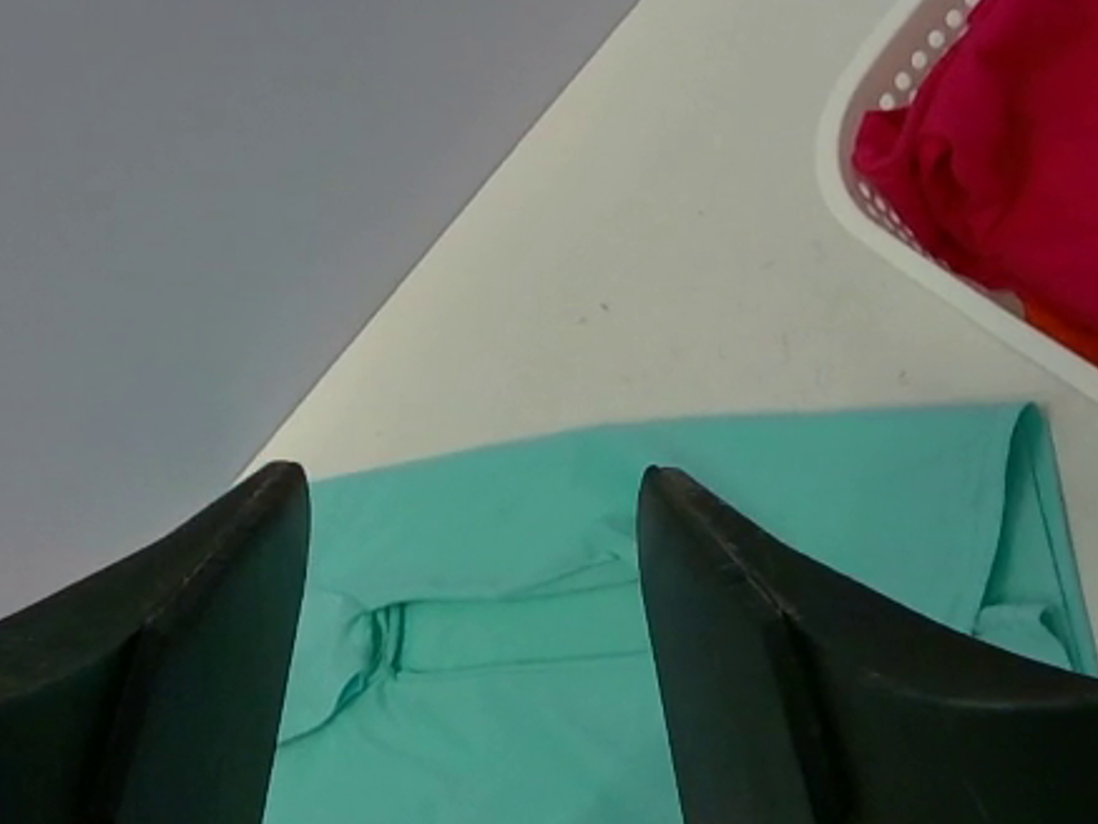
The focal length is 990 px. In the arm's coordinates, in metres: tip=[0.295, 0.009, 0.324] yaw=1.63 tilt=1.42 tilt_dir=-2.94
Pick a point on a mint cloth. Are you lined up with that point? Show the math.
Mint cloth: at (473, 704)
Spot straight below the gripper: (1059, 715)
Error right in the image ≈ -0.288 m
Error up in the image ≈ 0.034 m
Image right, in the arm's axes = (cos(yaw), sin(yaw)) = (cos(1.63), sin(1.63)) = (-0.059, 0.998)
Image up, in the arm's axes = (-sin(yaw), cos(yaw)) = (-0.998, -0.059)
Move = error right * image right + error up * image up = -0.288 * (-0.059, 0.998) + 0.034 * (-0.998, -0.059) = (-0.017, -0.289) m
Target = tip + move = (0.295, 0.009) + (-0.017, -0.289) = (0.278, -0.280) m
Distance to move = sqrt((-0.017)^2 + (-0.289)^2) = 0.289 m
Lined up (within 0.02 m)? 0.289 >= 0.02, so no
